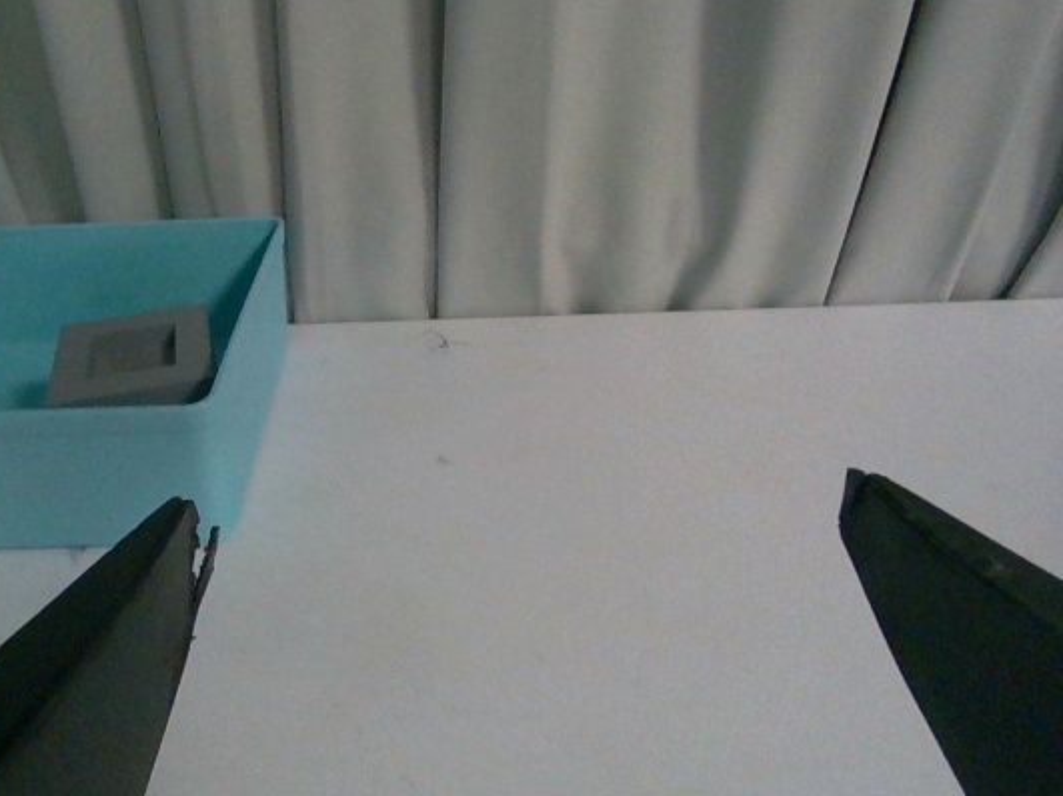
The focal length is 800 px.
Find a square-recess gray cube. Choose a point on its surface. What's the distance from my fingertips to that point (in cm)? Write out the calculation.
Where the fingertips would meet: pixel (485, 504), depth ≈ 10.0 cm
Square-recess gray cube: pixel (153, 357), depth ≈ 48.0 cm
Forward = object depth - fingertip depth = 48.0 - 10.0 = 38.0 cm
Right of the fingertips ≈ -17.0 cm
Down from the fingertips ≈ -0.4 cm
Straight-line distance = √(forward² + right² + down²) = √(38.0² + (-17.0)² + (-0.4)²) = 41.6 cm
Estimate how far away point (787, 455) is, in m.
0.510
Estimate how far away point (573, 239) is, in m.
0.630
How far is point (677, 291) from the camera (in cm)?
66.8
